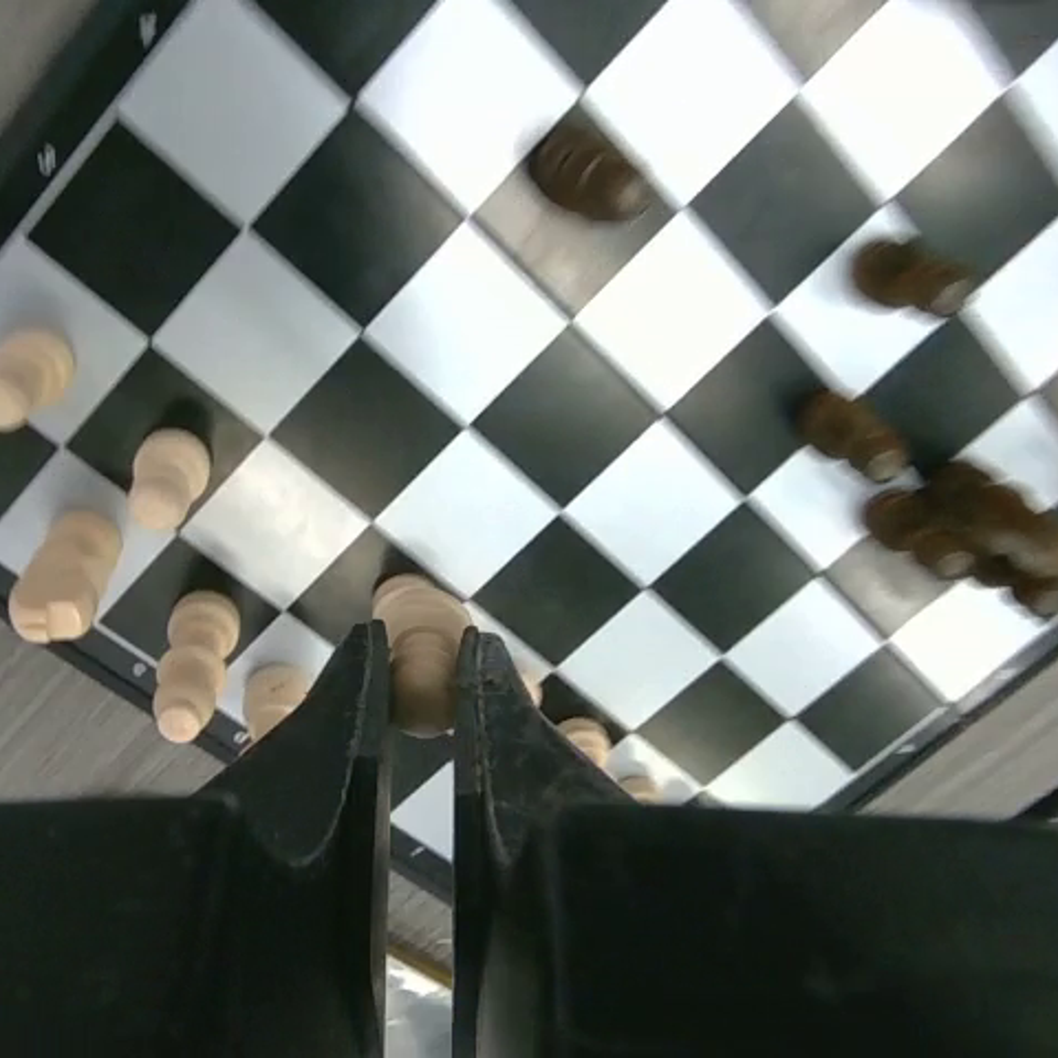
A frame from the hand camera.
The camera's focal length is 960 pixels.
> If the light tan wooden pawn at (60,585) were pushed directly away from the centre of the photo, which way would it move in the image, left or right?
left
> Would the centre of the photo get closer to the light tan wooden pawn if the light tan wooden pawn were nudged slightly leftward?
no
